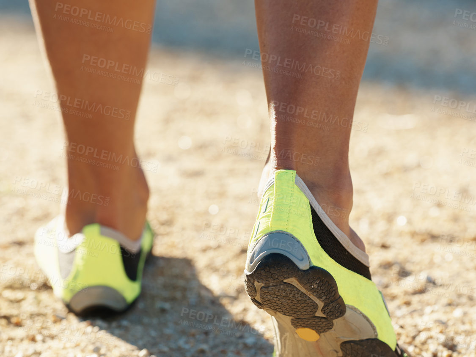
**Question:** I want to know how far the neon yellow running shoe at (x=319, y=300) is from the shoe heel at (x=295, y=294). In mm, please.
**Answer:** 21

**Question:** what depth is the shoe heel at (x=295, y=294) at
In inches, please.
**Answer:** 28.5

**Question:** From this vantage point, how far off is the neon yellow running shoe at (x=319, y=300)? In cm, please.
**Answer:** 73.3

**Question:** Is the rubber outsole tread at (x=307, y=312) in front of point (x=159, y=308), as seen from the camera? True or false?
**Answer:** True.

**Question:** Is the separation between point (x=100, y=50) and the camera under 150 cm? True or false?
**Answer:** True.

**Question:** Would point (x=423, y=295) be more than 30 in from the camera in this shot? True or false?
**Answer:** True.

